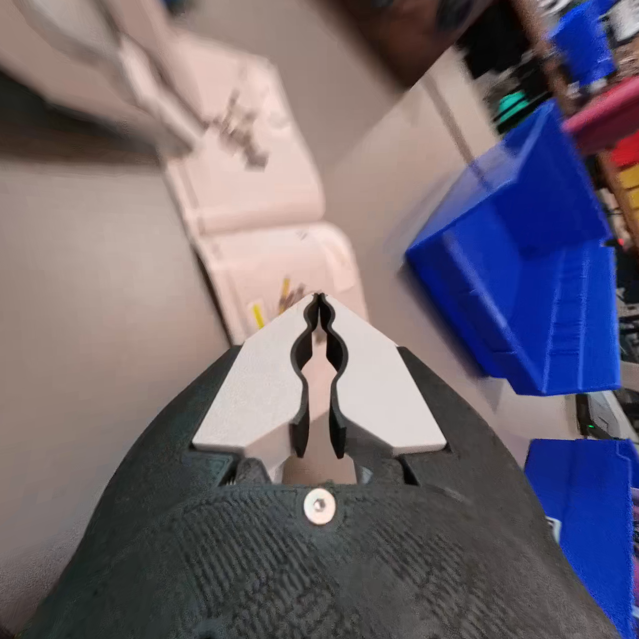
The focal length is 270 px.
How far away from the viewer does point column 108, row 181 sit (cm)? 14.2 cm
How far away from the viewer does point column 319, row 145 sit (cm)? 23.5 cm
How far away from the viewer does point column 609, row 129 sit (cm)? 35.2 cm
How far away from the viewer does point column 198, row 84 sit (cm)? 17.9 cm
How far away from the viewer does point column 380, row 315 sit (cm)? 23.7 cm
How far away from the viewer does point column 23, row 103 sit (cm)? 12.8 cm
